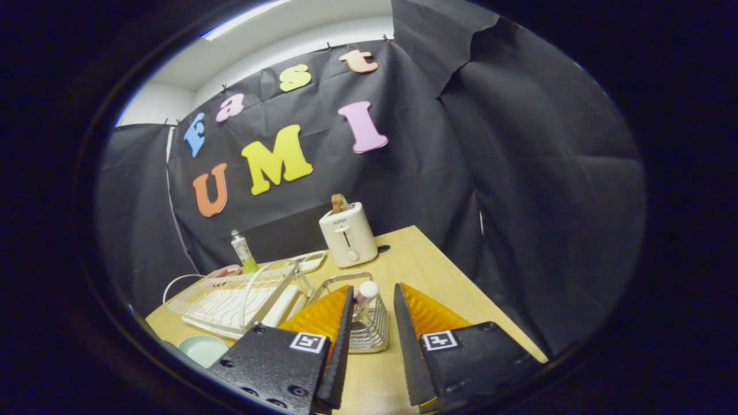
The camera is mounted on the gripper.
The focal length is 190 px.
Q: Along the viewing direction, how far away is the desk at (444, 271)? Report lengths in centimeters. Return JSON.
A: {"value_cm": 30.2}
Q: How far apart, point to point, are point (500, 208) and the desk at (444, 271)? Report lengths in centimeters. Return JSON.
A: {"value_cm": 51.8}
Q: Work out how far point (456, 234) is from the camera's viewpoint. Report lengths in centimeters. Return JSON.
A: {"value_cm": 84.5}
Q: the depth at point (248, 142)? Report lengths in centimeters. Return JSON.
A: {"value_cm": 76.0}
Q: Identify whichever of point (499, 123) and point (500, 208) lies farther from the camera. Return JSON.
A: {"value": "point (500, 208)"}
